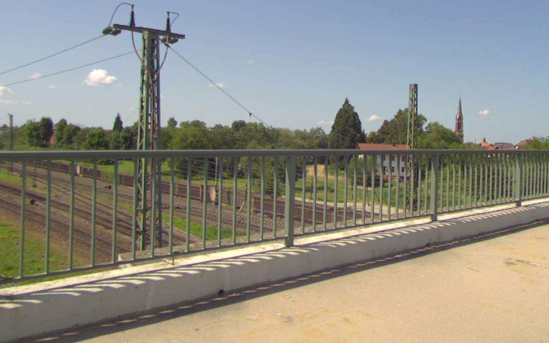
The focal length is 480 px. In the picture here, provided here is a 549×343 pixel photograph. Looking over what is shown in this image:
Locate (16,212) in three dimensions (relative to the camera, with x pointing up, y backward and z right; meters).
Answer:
(-4.38, -56.05, -29.12)

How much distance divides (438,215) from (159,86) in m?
11.6

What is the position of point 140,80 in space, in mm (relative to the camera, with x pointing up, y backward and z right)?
(2978, -16259, -4518)

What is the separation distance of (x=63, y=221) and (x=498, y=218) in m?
51.1

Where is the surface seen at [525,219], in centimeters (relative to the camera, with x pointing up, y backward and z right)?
(-72, -744, 390)

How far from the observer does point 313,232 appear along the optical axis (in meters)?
48.6

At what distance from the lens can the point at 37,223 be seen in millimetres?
49908

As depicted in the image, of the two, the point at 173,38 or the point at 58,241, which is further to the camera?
the point at 58,241

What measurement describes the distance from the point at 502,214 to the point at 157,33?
1271 cm

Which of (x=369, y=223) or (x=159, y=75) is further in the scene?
(x=369, y=223)

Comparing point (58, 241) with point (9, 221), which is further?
point (9, 221)

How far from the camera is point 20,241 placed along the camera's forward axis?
4175 cm

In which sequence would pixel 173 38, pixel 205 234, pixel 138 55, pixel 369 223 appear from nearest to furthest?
pixel 138 55
pixel 173 38
pixel 205 234
pixel 369 223

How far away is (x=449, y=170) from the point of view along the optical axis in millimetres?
6425

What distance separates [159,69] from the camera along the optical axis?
16281mm

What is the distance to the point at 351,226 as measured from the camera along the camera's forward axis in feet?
168

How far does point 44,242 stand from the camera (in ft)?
135

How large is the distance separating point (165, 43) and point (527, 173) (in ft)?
40.8

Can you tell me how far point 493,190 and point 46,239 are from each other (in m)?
42.8

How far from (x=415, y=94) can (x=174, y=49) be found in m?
16.8

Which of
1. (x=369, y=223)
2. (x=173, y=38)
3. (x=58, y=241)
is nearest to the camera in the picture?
(x=173, y=38)

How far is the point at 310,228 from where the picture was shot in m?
51.5

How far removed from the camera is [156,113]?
1625cm
